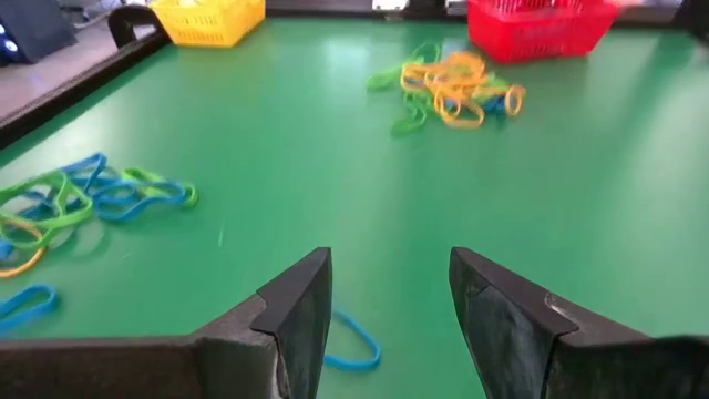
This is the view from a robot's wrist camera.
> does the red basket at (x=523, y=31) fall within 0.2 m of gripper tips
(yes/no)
No
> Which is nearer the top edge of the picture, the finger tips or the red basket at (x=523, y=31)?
The red basket at (x=523, y=31)
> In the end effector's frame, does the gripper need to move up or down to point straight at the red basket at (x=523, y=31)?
Up
